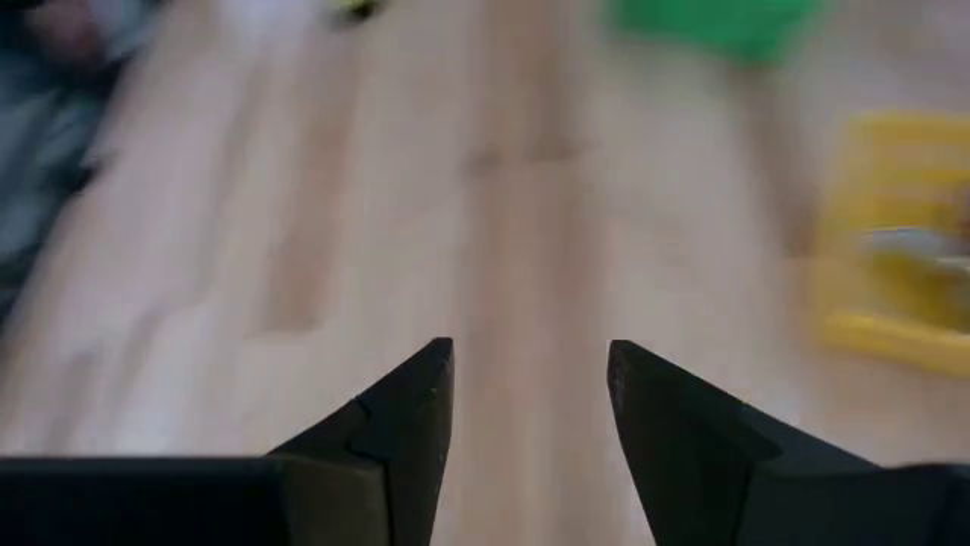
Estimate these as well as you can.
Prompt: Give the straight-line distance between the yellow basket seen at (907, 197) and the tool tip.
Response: 267 mm

